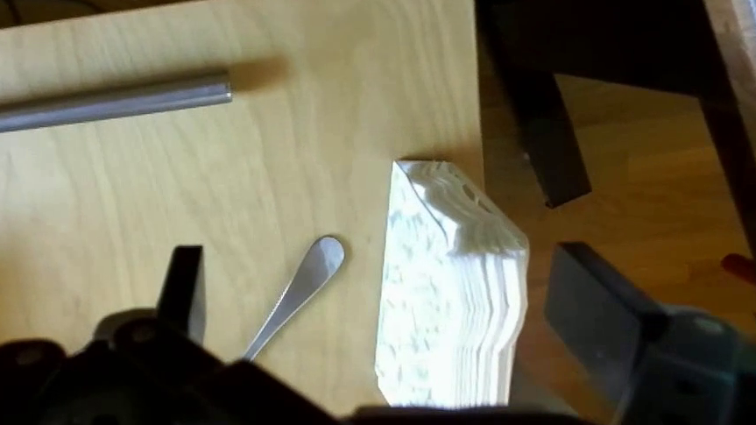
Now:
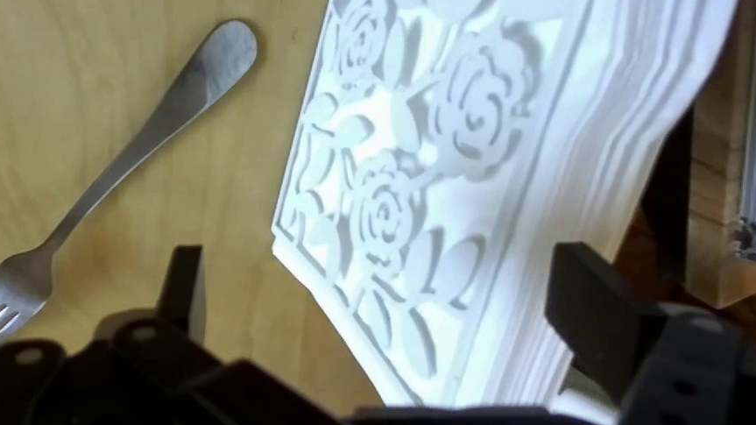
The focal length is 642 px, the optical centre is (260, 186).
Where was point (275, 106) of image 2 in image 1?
[363, 285]
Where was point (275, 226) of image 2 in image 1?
[376, 367]
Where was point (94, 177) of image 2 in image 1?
[250, 339]
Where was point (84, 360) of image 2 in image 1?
on the gripper
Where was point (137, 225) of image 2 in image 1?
[281, 369]
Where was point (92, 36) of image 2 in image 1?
[240, 256]
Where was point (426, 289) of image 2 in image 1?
hidden
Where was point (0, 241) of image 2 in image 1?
hidden
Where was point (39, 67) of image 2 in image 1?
[212, 277]
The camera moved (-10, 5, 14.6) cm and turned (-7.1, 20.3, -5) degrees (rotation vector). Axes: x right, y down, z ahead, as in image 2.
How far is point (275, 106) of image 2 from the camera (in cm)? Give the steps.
Match in image 1: (363, 285)
Lens distortion: small
Without the rotation = (363, 285) rotated by (7.1, -20.3, 5) degrees = (128, 203)
Disparity in x = 128 − 275 = -147 px
Pixels from centre = 128 − 260 = -132 px
Depth = (focal length × move right − pixels from centre × move ahead) ÷ disparity = (642 × (-10) − (-132) × 14.6) ÷ (-147) = (-6420 − (-1927.2)) ÷ (-147) = -4492.8 ÷ (-147) = 30.6 cm
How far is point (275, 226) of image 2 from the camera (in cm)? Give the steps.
Match in image 1: (376, 367)
Lens distortion: small
Without the rotation = (376, 367) rotated by (7.1, -20.3, 5) degrees = (134, 283)
Disparity in x = 134 − 275 = -141 px
Pixels from centre = 134 − 260 = -126 px
Depth = (focal length × move right − pixels from centre × move ahead) ÷ disparity = (642 × (-10) − (-126) × 14.6) ÷ (-141) = (-6420 − (-1839.6)) ÷ (-141) = -4580.4 ÷ (-141) = 32.5 cm
